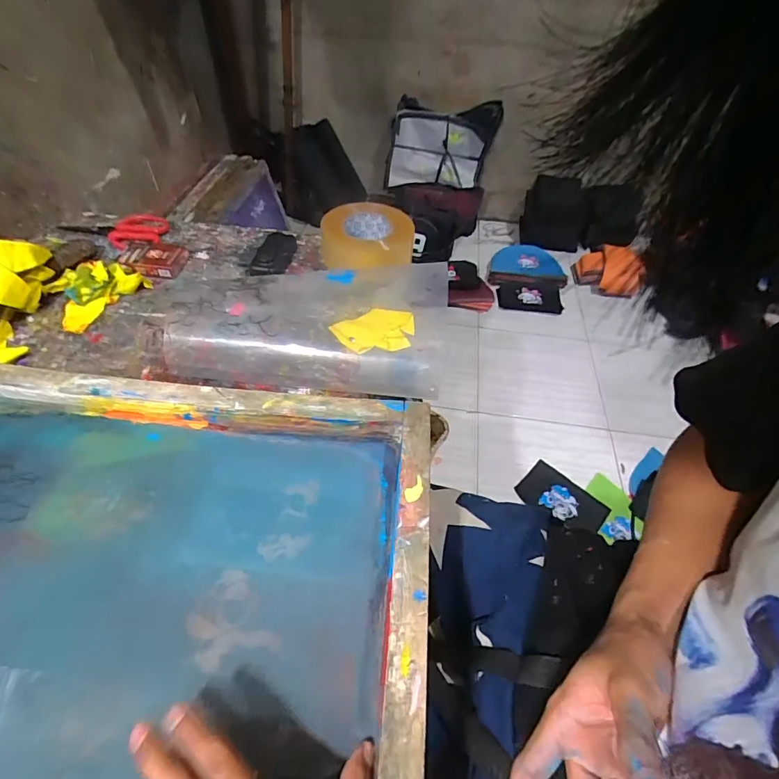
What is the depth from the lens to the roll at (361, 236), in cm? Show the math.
Edges: (321, 236), (414, 236)
Actual size across the view ≈ 14.5 cm
Size in the image = 414 - 321 = 93 px
Focal length ≈ 430 px
Depth = focal length × actual size / size in the image = 430 × 14.5 / 93 = 67.0 cm
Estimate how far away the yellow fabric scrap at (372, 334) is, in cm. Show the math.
Edges: (330, 331), (415, 326)
Actual size across the view ≈ 12.0 cm
Size in the image = √((415 - 330)² + (331 - 326)²) = 85 px
Depth = focal length × actual size / size in the image = 430 × 12.0 / 85 = 60.7 cm
